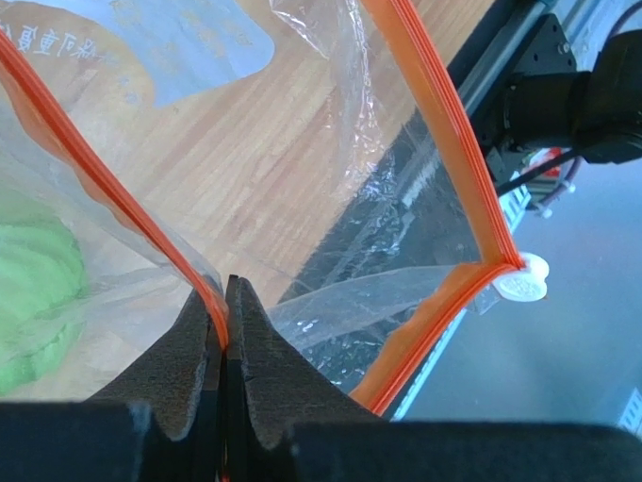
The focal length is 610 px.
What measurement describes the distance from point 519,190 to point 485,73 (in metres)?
0.118

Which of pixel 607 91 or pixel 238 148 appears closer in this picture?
pixel 238 148

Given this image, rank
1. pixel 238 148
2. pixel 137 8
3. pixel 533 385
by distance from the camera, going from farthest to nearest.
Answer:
pixel 533 385
pixel 238 148
pixel 137 8

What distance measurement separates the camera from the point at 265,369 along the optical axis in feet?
0.292

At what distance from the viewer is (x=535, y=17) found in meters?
0.576

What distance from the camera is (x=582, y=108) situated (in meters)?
0.489

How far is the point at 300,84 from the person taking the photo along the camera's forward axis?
1.358 feet

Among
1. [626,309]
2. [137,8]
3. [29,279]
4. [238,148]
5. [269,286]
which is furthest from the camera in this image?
[626,309]

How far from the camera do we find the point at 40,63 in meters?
0.298

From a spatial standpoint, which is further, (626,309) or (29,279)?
(626,309)

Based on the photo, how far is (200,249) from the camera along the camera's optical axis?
37.8 cm

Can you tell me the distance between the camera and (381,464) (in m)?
0.033

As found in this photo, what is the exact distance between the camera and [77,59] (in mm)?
311

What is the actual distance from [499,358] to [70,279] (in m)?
0.435

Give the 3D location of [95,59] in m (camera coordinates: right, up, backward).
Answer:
(-0.123, 0.099, -0.318)

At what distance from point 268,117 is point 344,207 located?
9.4cm

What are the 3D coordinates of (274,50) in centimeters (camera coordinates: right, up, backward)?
(-3.1, 12.5, -39.7)

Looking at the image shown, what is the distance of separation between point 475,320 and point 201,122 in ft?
1.059

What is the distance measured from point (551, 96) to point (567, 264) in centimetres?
20.9

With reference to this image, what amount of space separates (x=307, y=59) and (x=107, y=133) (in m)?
0.155

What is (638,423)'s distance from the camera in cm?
81.6

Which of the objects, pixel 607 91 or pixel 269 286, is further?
pixel 607 91

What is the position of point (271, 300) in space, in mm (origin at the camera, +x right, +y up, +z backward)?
(-35, -40, -422)
